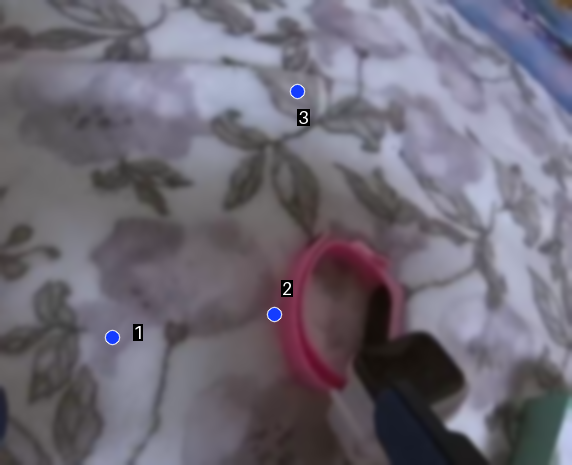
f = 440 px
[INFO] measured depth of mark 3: 19 centimeters.
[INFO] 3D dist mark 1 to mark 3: 13 centimeters.
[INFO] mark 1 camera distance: 14 centimeters.
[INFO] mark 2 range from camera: 17 centimeters.
